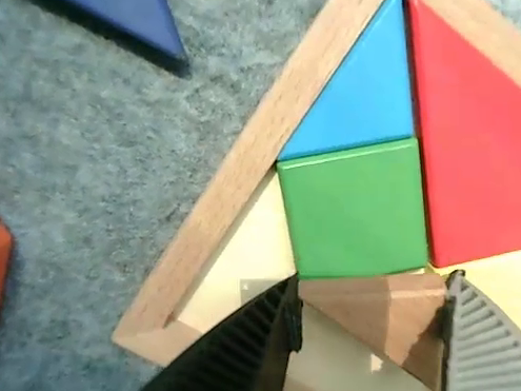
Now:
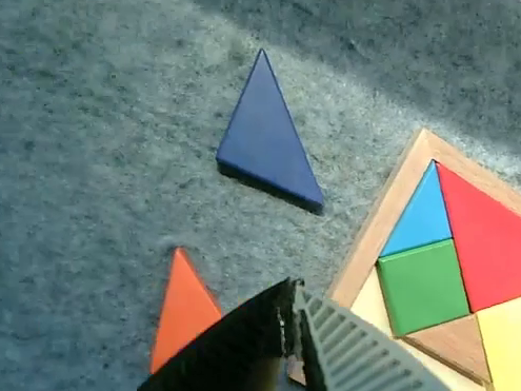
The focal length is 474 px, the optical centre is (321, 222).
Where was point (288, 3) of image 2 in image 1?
out of view
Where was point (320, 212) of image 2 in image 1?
[186, 71]
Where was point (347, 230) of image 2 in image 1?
[234, 108]
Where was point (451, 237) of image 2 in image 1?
[413, 136]
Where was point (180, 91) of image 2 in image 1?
out of view
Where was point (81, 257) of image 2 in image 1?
out of view
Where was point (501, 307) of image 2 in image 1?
[486, 259]
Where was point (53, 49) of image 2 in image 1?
out of view
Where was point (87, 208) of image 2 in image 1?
out of view
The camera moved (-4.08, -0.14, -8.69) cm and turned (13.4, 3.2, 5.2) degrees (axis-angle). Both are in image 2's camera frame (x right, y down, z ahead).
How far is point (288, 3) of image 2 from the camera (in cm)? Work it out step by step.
In image 1: out of view, so can't triangulate
Estimated depth ≈ 19.4 cm
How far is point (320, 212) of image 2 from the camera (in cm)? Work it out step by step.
In image 1: (186, 71)
Lens distortion: small
With the camera's turn undone = (186, 71) rotated by (-13.4, -3.2, -5.2) degrees = (155, 198)
Disparity in x = 155 − 320 = -165 px
Pixels from centre = 155 − 321 = -166 px
Depth = (focal length × move right − pixels from centre × move ahead) ÷ disparity = (474 × (-4.08) − (-166) × (-8.69)) ÷ (-165) = (-1933.92 − 1442.54) ÷ (-165) = -3376.46 ÷ (-165) = 20.5 cm
